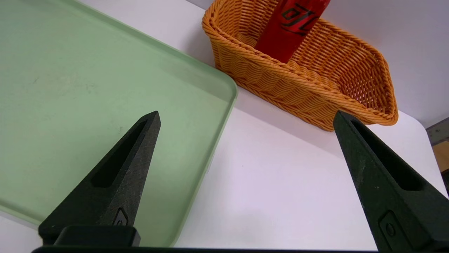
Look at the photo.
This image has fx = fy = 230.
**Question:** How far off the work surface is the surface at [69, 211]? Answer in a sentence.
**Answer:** Relative to the work surface, the height of the surface at [69, 211] is 16.8 cm.

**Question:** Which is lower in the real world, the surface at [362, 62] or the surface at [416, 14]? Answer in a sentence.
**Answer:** Of the surface at [362, 62] and the surface at [416, 14], the surface at [362, 62] is lower.

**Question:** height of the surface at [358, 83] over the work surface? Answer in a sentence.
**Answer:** Relative to the work surface, the height of the surface at [358, 83] is 4.5 cm.

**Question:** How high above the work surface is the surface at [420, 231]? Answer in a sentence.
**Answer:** Relative to the work surface, the height of the surface at [420, 231] is 19.6 cm.

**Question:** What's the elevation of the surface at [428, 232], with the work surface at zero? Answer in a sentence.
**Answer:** Measured up from the work surface, the surface at [428, 232] is at 19.8 cm.

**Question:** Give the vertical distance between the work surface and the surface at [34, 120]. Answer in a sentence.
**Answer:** Measured up from the work surface, the surface at [34, 120] is at 0.0 cm.

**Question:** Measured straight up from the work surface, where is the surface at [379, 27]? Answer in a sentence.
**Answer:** Relative to the work surface, the height of the surface at [379, 27] is 11.7 cm.

